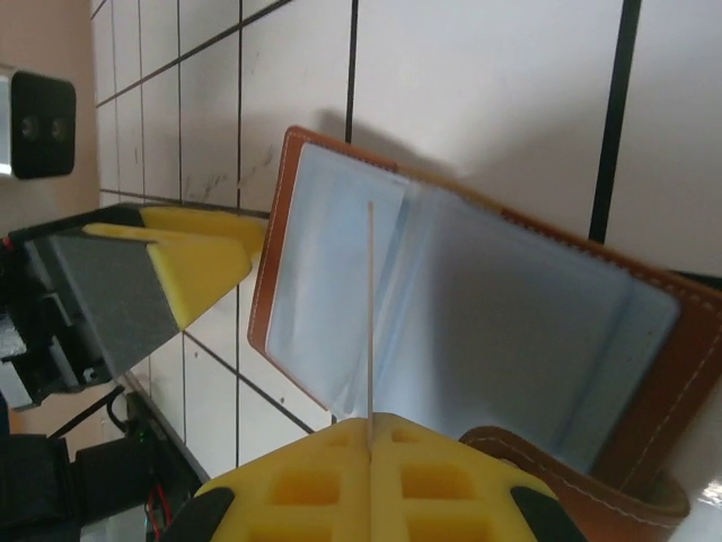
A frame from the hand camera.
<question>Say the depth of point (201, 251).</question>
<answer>The depth is 17.3 centimeters.</answer>
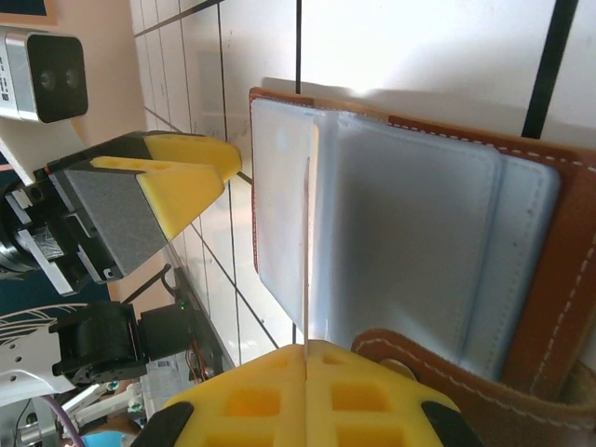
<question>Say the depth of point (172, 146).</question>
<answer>The depth is 22.6 centimeters.</answer>
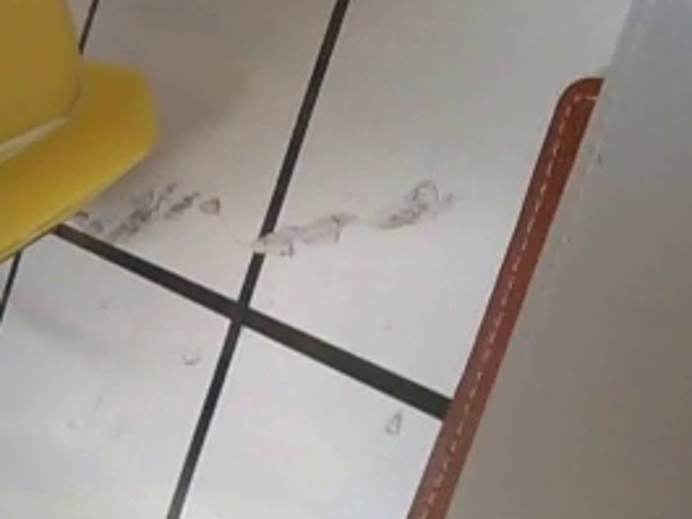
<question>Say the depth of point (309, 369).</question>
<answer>The depth is 19.3 centimeters.</answer>
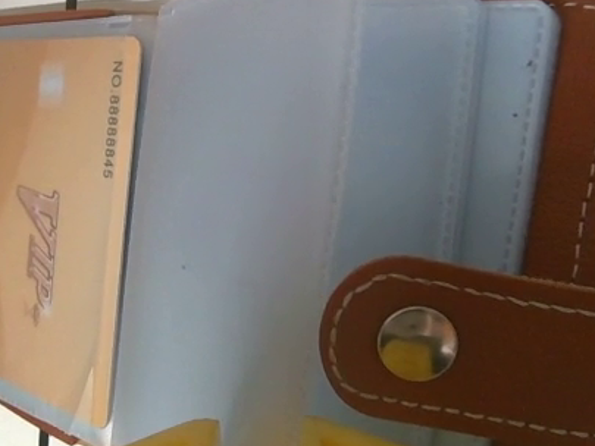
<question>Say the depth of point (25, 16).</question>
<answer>The depth is 14.0 centimeters.</answer>
